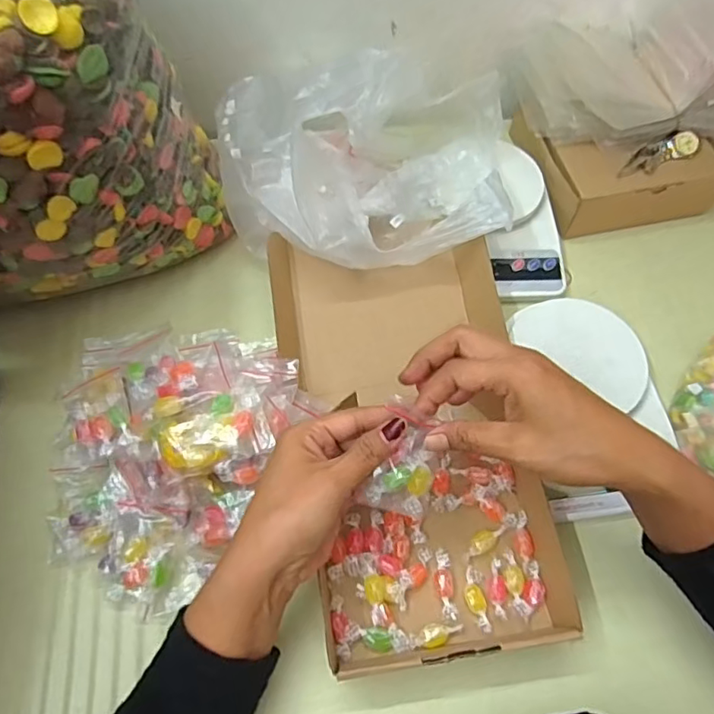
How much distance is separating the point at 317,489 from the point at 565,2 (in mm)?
520

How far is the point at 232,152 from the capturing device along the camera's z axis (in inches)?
18.55

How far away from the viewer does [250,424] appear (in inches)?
15.43

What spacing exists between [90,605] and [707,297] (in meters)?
0.596

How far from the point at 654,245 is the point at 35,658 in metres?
0.630

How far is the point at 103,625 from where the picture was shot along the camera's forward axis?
1.295 feet

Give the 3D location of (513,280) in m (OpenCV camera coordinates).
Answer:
(0.145, -0.071, 0.512)

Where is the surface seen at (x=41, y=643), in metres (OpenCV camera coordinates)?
(-0.221, 0.201, 0.386)

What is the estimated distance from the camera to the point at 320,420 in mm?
348

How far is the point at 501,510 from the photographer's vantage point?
0.426m

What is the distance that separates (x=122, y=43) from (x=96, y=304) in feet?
0.804

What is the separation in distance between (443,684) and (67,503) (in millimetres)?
303

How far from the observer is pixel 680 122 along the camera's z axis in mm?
518

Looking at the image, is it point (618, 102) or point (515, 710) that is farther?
point (618, 102)

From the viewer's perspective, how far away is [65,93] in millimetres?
325

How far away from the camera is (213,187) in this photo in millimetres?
497

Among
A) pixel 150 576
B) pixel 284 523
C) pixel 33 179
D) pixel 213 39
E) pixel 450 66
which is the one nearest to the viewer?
pixel 284 523

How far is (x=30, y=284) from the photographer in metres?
0.433

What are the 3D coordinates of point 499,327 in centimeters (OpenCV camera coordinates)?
(11.6, -2.4, 44.9)

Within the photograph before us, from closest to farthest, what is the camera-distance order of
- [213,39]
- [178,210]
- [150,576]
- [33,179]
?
[33,179] → [150,576] → [178,210] → [213,39]

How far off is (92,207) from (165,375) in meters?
0.130

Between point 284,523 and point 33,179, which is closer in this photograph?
point 284,523

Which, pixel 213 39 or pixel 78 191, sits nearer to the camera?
pixel 78 191
